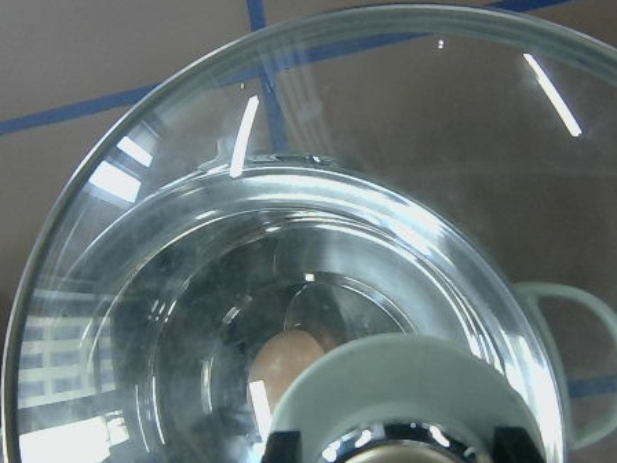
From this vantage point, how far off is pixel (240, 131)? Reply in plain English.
214 mm from the camera.
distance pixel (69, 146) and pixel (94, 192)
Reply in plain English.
Estimated: 259 mm.
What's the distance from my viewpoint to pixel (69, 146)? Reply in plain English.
440 mm.
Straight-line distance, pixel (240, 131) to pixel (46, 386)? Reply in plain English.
They're about 104 mm apart.
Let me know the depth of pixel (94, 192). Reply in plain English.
203 mm from the camera.
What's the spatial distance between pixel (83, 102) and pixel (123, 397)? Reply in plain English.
About 266 mm.
